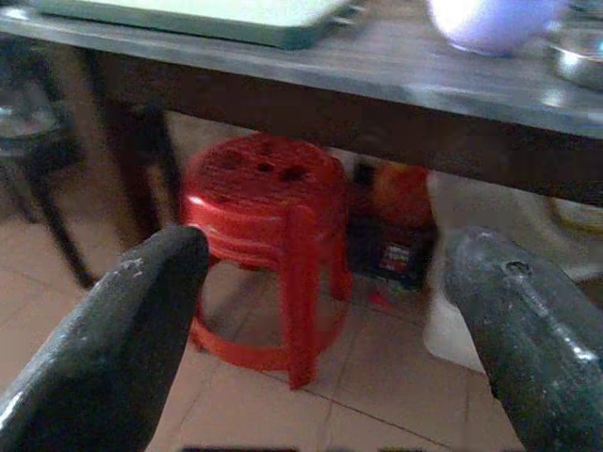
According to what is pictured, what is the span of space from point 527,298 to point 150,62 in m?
0.474

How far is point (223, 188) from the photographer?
0.625 m

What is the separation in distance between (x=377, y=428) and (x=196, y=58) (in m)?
0.761

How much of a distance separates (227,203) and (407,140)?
31.5cm

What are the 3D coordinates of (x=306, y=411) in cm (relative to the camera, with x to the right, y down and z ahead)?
(-0.3, 38.7, 80.9)

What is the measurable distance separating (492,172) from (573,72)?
105 mm

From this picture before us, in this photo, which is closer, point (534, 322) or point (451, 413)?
point (534, 322)

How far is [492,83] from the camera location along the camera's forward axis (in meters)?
0.346

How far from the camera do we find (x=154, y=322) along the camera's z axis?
0.069 metres

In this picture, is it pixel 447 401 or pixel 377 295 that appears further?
pixel 377 295

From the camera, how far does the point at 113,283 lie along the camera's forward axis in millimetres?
67

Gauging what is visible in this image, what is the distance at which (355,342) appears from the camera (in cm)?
91.4

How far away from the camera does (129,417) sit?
0.064 m

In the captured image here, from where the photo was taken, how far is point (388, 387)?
85.1 centimetres

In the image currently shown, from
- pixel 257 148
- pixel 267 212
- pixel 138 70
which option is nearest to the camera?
pixel 138 70

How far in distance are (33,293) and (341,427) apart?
32.84 inches

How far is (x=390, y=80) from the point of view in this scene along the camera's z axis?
34.0cm

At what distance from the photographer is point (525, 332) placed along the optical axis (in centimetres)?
6.7

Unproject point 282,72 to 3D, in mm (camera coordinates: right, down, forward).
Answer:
(-25, -150, 369)

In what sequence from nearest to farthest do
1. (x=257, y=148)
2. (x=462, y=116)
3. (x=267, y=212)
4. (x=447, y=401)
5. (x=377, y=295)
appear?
(x=462, y=116) → (x=267, y=212) → (x=257, y=148) → (x=447, y=401) → (x=377, y=295)

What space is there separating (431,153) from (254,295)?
2.293 feet

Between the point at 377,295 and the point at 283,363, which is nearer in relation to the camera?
the point at 283,363

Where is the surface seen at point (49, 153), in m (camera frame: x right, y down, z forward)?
(-0.560, -0.164, 0.820)
